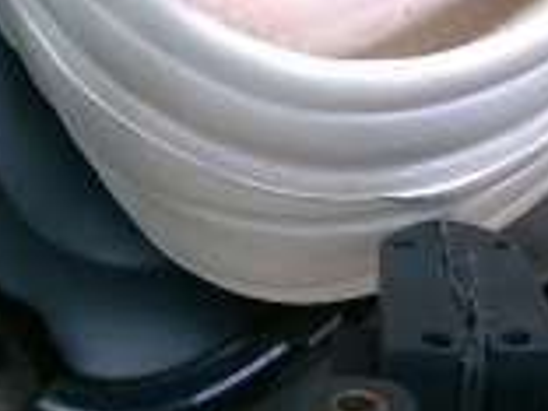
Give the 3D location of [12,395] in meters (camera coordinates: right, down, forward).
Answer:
(-0.047, 0.035, 0.145)

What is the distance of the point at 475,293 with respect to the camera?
0.08 metres

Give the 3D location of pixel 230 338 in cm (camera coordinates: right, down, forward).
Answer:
(-0.8, 2.6, 14.8)

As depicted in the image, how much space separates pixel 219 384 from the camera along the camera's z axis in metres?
0.14

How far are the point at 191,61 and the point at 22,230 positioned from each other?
0.09m

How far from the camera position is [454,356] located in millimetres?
74

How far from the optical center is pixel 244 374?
14.6 centimetres

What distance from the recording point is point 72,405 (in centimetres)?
14.5

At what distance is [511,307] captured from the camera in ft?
0.26

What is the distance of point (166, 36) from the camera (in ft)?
0.28

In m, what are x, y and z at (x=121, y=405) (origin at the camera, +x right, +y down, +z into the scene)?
(-0.028, 0.038, 0.145)

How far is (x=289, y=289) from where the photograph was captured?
0.394 ft

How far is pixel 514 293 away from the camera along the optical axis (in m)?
0.08
